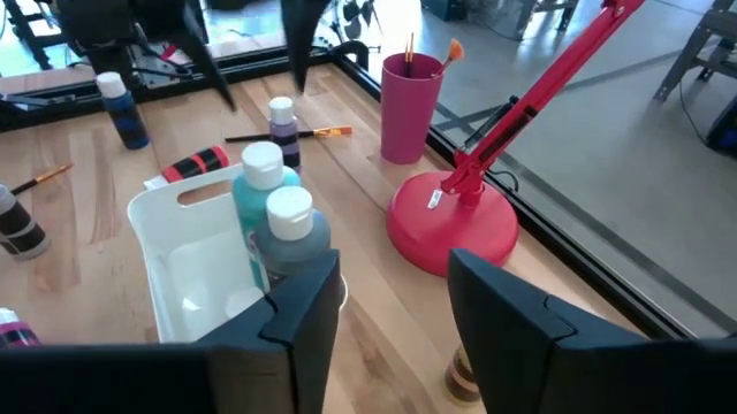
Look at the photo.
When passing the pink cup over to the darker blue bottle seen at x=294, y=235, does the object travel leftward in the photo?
yes
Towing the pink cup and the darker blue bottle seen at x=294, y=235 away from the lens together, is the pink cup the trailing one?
no
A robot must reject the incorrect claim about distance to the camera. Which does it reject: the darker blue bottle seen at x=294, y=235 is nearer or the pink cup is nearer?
the pink cup is nearer
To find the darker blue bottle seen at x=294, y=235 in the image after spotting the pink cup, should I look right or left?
left
